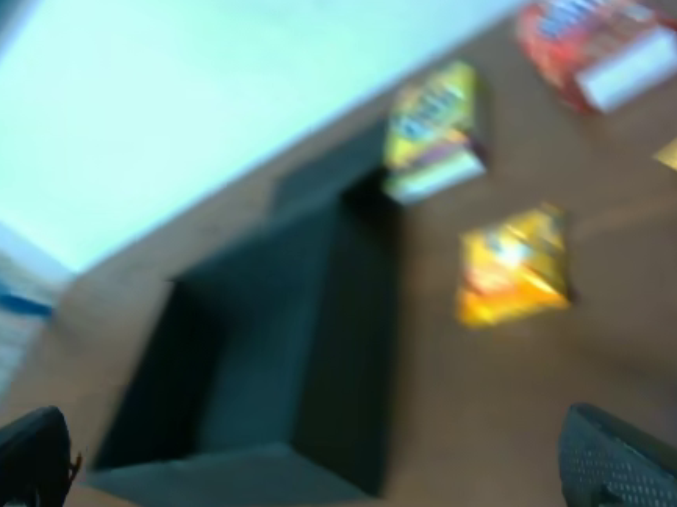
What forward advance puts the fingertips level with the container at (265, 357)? 286 millimetres
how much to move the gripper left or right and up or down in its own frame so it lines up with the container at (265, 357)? left 37 millimetres and down 183 millimetres
